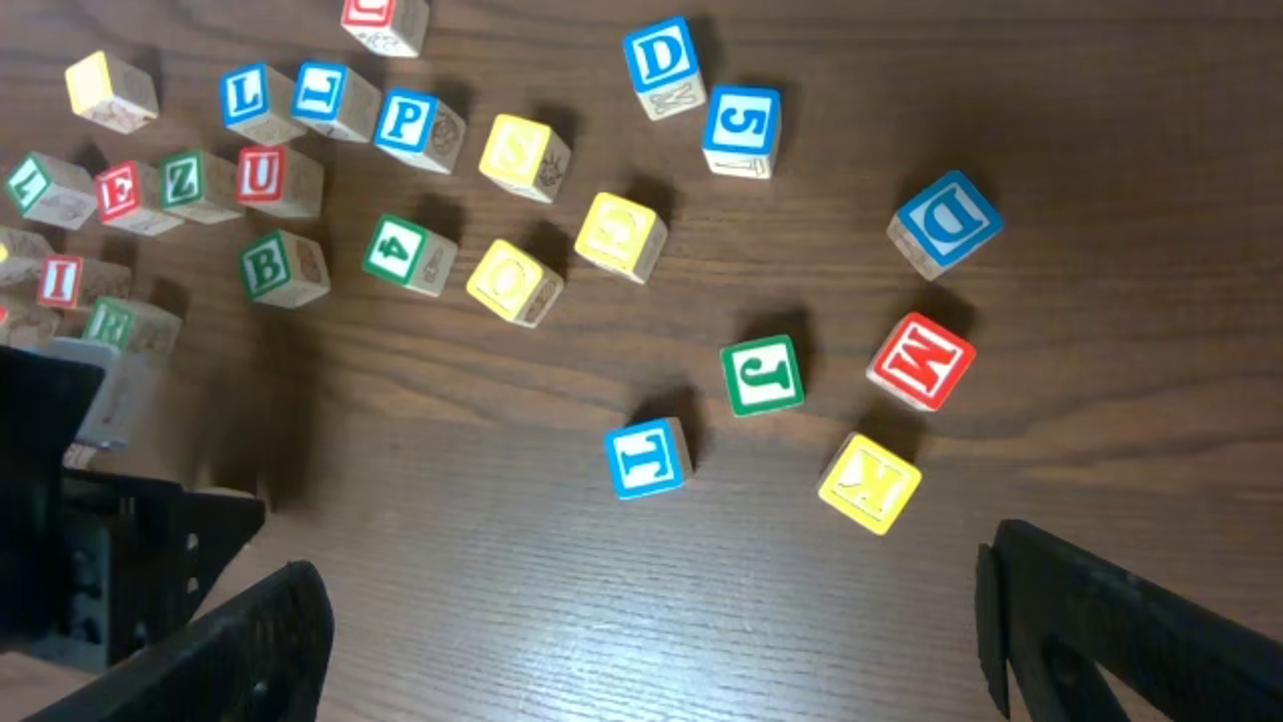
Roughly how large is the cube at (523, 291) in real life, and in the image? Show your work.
Real size ~ 3.9 cm
Edges: (479, 262), (548, 308)
Size in pixels = sqrt((548 - 479)**2 + (308 - 262)**2) = 83 px
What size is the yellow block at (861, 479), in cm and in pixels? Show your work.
Real size ~ 3.0 cm
Edges: (835, 463), (903, 505)
Size in pixels = sqrt((903 - 835)**2 + (505 - 463)**2) = 80 px
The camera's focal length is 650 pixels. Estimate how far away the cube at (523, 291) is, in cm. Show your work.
Depth = focal length * real size / size in pixels = 650 * 3.9 / 83 = 30.5 cm
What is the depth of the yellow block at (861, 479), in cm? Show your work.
Depth = focal length * real size / size in pixels = 650 * 3.0 / 80 = 24.4 cm
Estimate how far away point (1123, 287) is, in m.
0.270
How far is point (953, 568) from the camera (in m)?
0.277
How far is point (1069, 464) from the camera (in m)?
0.270
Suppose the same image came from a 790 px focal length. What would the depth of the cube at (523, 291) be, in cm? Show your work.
Depth = focal length * real size / size in pixels = 790 * 3.9 / 83 = 37.1 cm
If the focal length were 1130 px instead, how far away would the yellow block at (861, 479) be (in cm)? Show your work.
Depth = focal length * real size / size in pixels = 1130 * 3.0 / 80 = 42.4 cm
